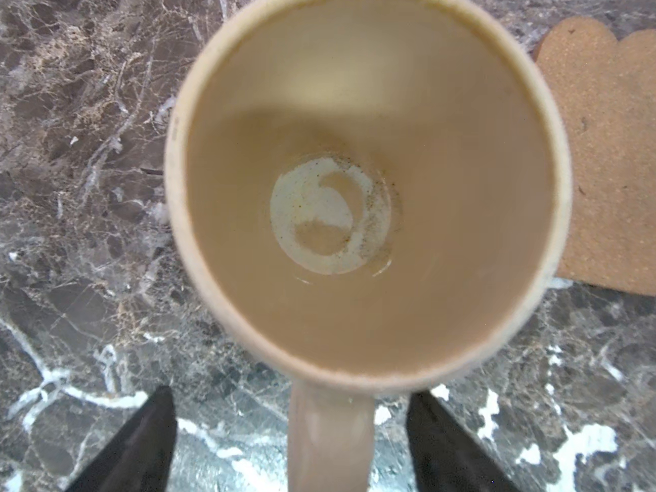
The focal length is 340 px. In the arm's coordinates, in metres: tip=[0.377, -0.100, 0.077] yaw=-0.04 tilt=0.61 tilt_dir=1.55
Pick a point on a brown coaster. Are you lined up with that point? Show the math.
Brown coaster: at (650, 137)
Going straight down, the gripper lands at: (286, 408)
Gap right in the image ≈ 0.171 m
Gap up in the image ≈ 0.092 m
Image right, in the arm's axes = (cos(yaw), sin(yaw)) = (cos(-0.04), sin(-0.04)) = (0.999, -0.040)
Image up, in the arm's axes = (-sin(yaw), cos(yaw)) = (0.040, 0.999)
Move = gap right · image right + gap up · image up = 0.171 · (0.999, -0.040) + 0.092 · (0.040, 0.999) = (0.175, 0.085) m
New position = tip + move = (0.377, -0.100) + (0.175, 0.085) = (0.552, -0.015) m
Length of the move = √(0.175² + 0.085²) = 0.195 m
Lined up (within 0.02 m)? 0.195 ≥ 0.02, so no
